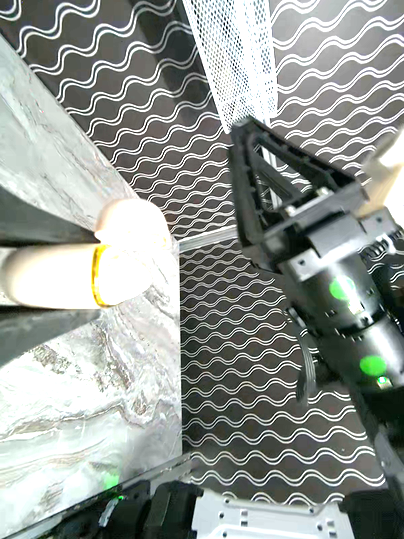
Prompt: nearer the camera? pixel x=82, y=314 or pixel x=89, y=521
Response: I'd say pixel x=82, y=314.

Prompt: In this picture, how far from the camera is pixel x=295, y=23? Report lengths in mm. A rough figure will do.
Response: It's 468 mm away.

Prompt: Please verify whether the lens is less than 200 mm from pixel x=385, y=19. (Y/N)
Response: N

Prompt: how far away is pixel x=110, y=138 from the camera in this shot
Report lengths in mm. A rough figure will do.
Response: About 633 mm from the camera.

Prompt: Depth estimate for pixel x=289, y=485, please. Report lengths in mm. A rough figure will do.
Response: 506 mm.

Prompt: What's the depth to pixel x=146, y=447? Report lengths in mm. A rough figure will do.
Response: It's 477 mm away.

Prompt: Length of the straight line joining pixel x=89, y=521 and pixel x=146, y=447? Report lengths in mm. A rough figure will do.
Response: My estimate is 163 mm.

